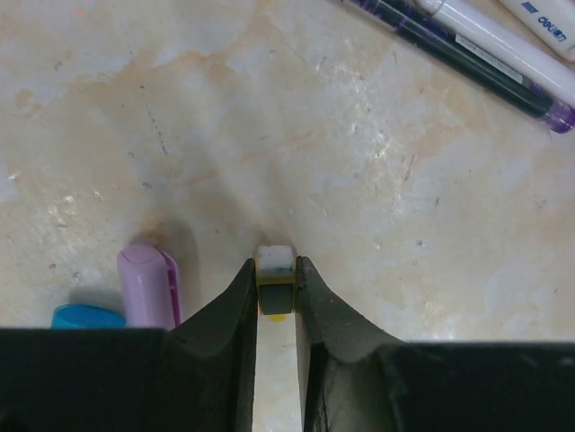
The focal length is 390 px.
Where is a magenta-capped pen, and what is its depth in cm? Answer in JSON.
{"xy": [147, 267], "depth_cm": 12.9}
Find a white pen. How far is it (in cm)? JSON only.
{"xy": [499, 38], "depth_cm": 12.9}
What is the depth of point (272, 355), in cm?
16.7
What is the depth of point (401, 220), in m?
0.154
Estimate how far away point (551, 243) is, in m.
0.165
